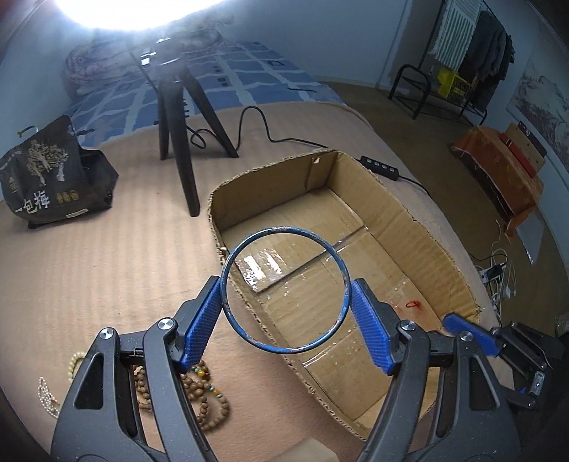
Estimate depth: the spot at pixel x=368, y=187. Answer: About 0.234 meters
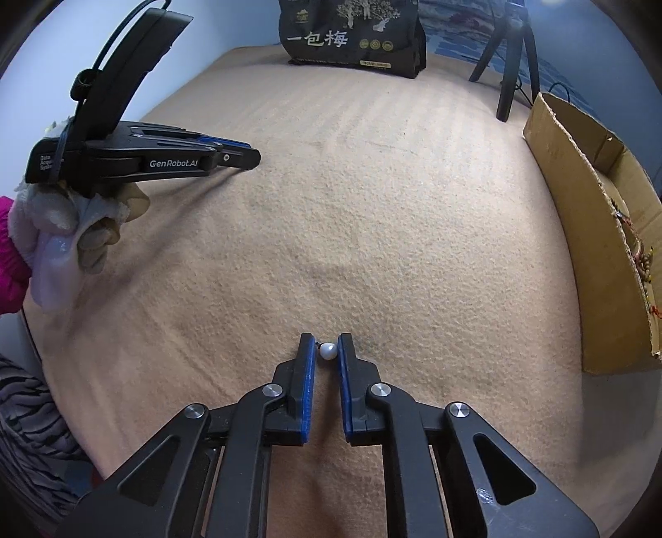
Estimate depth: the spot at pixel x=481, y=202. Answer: About 0.152 meters
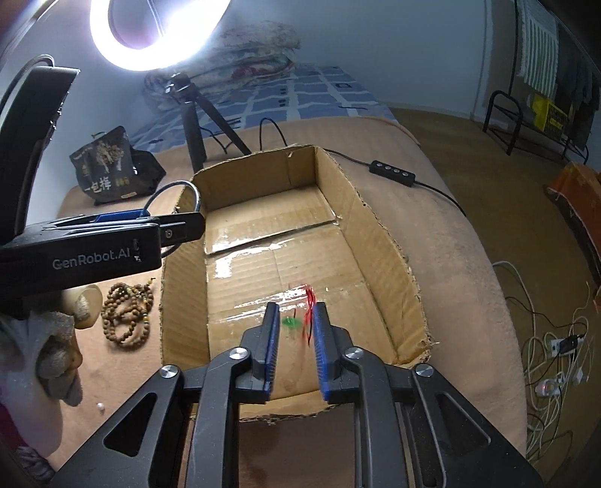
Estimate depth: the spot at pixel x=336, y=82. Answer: About 0.765 meters
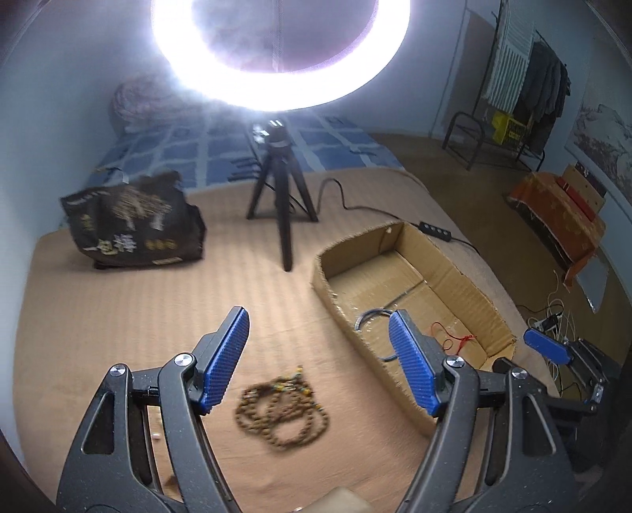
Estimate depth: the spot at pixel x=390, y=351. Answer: About 0.276 meters
